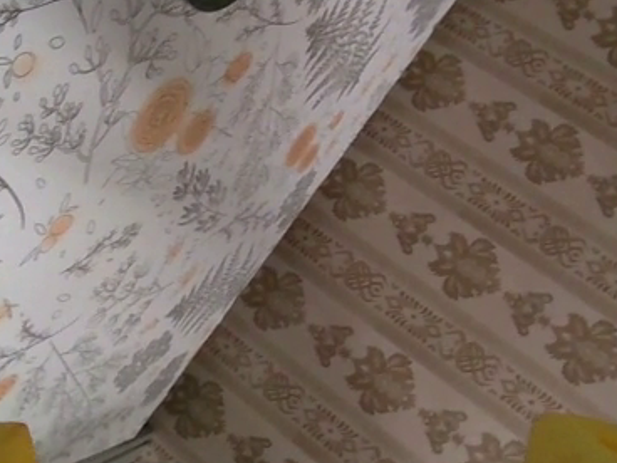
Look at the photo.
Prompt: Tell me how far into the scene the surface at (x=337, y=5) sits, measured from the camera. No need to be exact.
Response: roughly 0.39 m

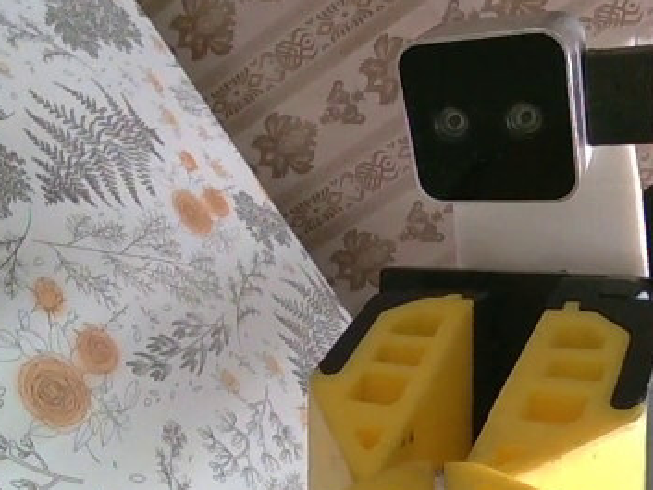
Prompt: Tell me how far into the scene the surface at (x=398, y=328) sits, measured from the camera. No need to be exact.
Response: roughly 0.16 m

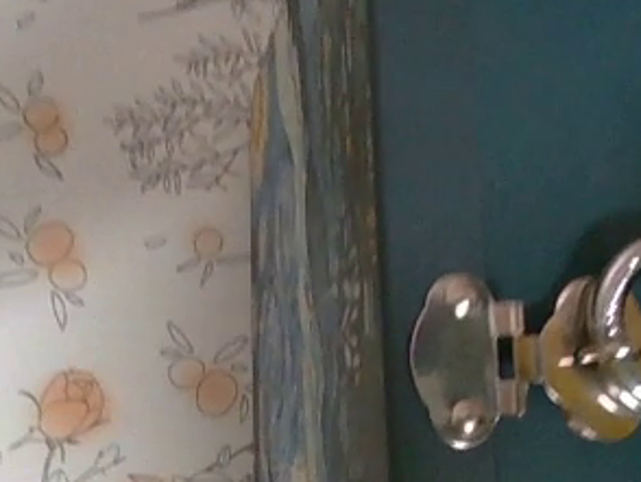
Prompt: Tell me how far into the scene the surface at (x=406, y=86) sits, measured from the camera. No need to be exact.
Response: roughly 0.12 m

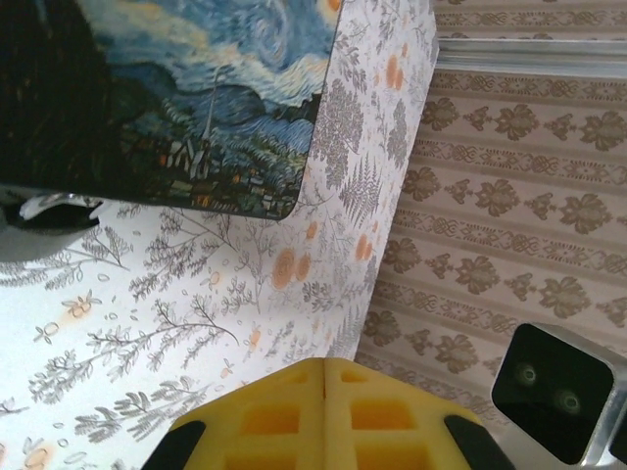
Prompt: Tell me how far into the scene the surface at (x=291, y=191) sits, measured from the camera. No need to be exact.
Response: roughly 0.18 m

